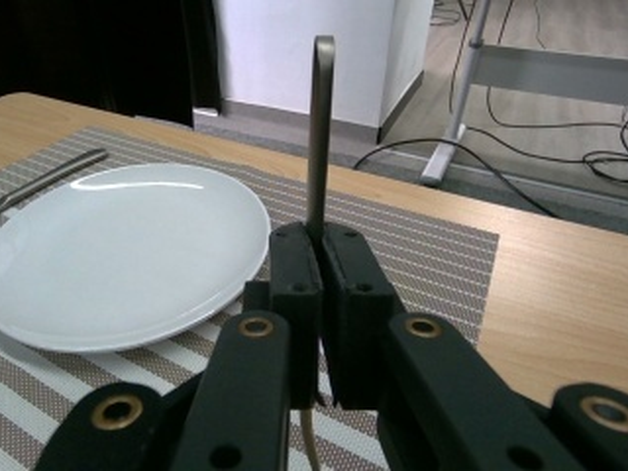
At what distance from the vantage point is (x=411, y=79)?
203.6cm

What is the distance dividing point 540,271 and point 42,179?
419 mm

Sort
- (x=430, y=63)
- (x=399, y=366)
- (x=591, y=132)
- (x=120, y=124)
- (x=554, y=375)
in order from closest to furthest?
(x=399, y=366)
(x=554, y=375)
(x=120, y=124)
(x=591, y=132)
(x=430, y=63)

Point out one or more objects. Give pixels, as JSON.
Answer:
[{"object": "utensil", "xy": [316, 128]}]

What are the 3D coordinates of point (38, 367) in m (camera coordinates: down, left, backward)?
(0.076, 0.158, -0.230)

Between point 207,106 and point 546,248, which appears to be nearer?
point 546,248

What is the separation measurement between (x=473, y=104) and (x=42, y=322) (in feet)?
7.107

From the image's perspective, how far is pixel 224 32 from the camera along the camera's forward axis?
177.6 cm

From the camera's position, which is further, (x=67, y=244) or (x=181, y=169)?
(x=181, y=169)

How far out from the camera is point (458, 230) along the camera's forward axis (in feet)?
1.122

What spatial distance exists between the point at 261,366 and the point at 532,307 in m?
0.267

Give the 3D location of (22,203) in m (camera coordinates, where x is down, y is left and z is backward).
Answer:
(-0.029, 0.257, -0.353)

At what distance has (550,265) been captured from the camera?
0.315m

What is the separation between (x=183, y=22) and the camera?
1273 mm

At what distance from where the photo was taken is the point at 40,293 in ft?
0.866

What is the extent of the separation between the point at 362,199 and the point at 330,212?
0.035m

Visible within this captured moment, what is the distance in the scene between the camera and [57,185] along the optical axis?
1.235 ft

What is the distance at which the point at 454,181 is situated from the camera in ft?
5.156
